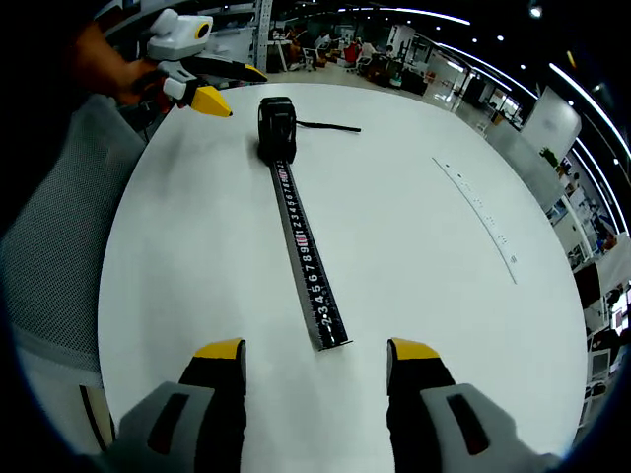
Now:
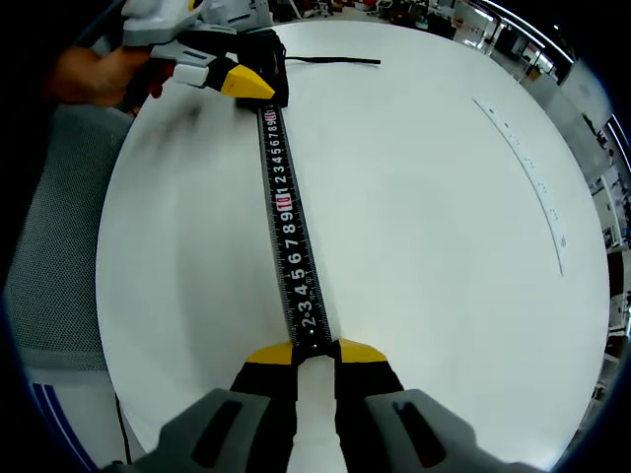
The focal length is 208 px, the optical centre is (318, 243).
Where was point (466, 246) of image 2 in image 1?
[421, 266]
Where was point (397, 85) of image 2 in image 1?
[372, 150]
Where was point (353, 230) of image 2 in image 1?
[340, 253]
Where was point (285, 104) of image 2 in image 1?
[291, 162]
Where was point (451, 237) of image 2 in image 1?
[408, 260]
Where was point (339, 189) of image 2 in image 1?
[329, 226]
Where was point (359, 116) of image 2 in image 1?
[343, 175]
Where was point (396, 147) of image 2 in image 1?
[369, 199]
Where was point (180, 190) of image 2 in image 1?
[203, 212]
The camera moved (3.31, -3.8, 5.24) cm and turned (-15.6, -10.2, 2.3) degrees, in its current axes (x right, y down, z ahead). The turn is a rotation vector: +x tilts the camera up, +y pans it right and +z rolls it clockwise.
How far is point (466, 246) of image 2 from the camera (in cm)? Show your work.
Same point in image 1: (421, 266)
Lens distortion: too large to triangulate
Estimated depth ≈ 13.9 cm
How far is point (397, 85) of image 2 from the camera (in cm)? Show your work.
Same point in image 1: (372, 150)
Lens distortion: too large to triangulate
Estimated depth ≈ 20.0 cm
